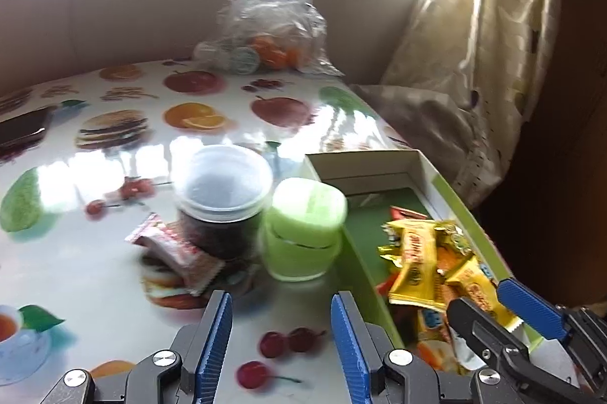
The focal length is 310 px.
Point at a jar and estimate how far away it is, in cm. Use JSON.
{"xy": [304, 218], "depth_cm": 18.7}
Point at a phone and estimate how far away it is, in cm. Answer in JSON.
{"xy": [24, 130], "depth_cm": 28.6}
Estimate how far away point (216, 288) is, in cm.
21.7
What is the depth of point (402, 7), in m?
0.573
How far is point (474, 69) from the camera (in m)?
0.480
